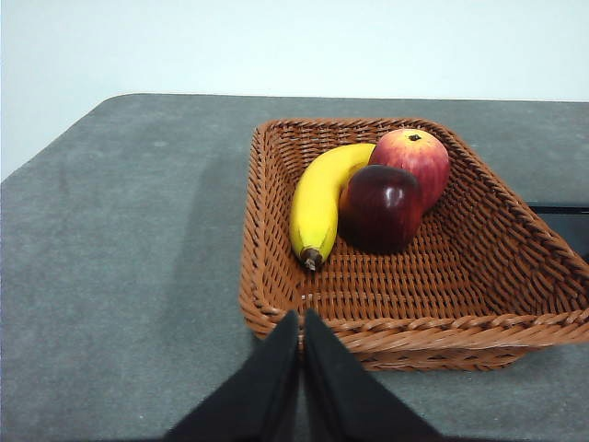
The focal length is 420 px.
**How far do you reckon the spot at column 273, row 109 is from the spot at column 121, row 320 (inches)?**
18.4 inches

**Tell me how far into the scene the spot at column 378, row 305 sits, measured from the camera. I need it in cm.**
28.2 centimeters

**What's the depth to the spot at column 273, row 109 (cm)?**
66.7 centimeters

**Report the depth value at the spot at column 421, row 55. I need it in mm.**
694 millimeters

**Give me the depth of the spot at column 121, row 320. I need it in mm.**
277 millimeters

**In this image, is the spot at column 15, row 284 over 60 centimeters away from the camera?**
No

